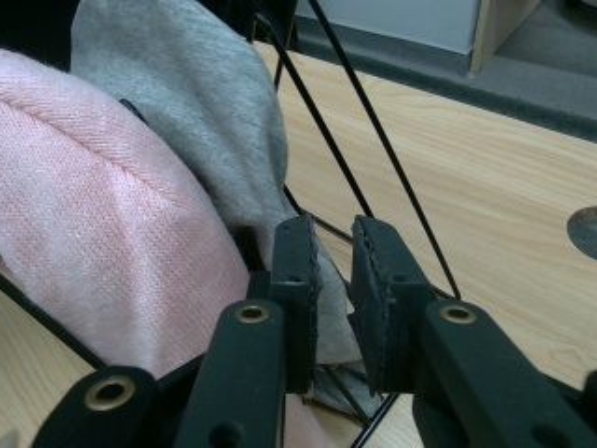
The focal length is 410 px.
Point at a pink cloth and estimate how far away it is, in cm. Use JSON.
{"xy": [36, 165], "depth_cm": 11.1}
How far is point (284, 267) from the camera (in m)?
0.08
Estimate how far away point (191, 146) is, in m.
0.14
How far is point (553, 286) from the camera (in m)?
0.25
